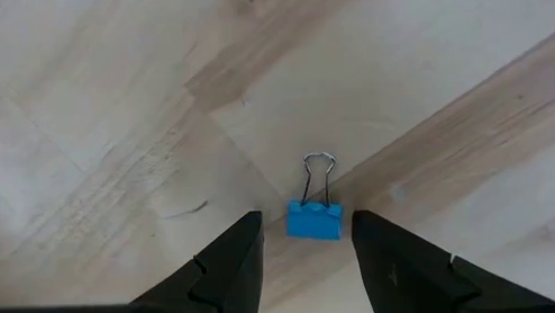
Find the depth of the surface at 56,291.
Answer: 0.120 meters
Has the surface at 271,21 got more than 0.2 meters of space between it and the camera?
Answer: Nope
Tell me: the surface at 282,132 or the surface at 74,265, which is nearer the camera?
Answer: The surface at 282,132
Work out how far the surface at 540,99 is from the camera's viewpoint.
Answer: 0.086 meters
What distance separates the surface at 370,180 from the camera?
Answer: 0.097 meters
